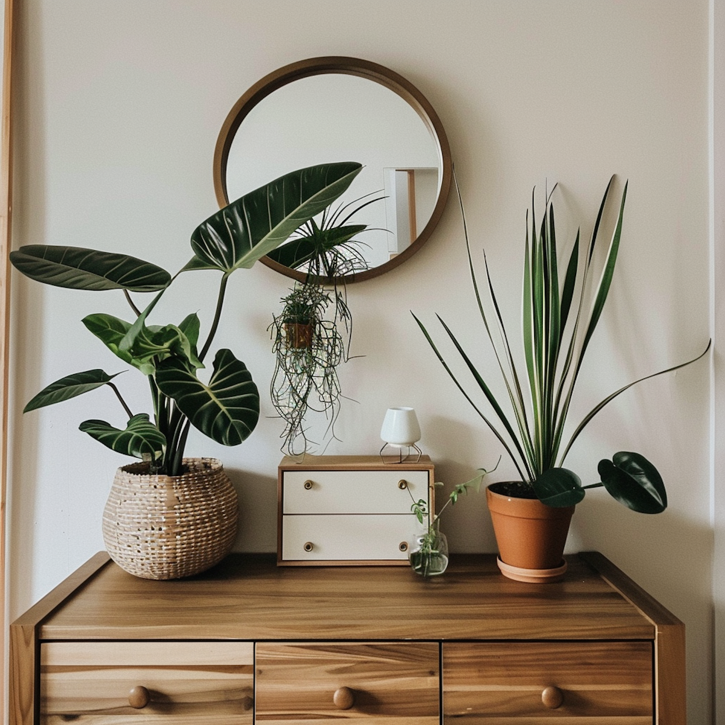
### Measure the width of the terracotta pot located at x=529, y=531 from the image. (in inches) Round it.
I'd say 6in.

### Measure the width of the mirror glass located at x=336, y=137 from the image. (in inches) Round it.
I'd say 17in.

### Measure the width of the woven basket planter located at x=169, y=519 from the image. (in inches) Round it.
I'd say 9in.

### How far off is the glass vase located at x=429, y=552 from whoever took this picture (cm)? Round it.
Estimated at 138cm.

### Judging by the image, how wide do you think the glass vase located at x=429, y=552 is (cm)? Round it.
I'd say 6cm.

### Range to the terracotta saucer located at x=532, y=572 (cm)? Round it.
I'd estimate 136cm.

